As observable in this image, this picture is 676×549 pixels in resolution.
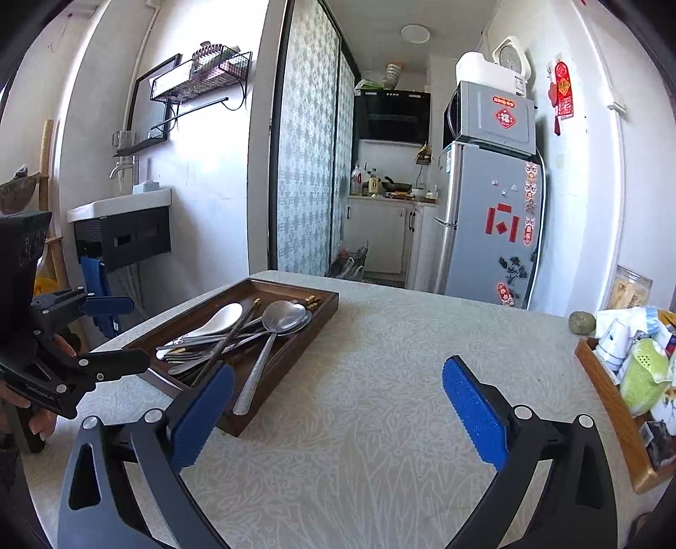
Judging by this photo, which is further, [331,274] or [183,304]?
[331,274]

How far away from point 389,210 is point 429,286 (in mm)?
1196

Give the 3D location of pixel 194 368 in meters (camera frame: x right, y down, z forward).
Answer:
(-0.148, 0.087, 0.229)

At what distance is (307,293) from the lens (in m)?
0.429

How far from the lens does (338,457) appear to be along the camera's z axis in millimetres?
170

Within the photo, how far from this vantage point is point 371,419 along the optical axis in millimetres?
211

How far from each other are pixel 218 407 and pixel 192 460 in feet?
0.091

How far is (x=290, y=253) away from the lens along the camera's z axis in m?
1.275

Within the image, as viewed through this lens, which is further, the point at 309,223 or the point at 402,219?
the point at 402,219

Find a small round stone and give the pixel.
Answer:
[581, 323]

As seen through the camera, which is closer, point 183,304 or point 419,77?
point 183,304

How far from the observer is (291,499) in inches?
5.15

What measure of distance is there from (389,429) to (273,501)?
4.58 inches

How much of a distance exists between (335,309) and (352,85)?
101.94 inches

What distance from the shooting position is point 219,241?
840 millimetres

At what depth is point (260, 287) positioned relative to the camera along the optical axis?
1.490 feet

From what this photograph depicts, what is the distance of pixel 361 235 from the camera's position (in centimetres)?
226.8

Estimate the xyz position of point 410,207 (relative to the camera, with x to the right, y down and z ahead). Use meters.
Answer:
(0.621, -0.665, 2.092)
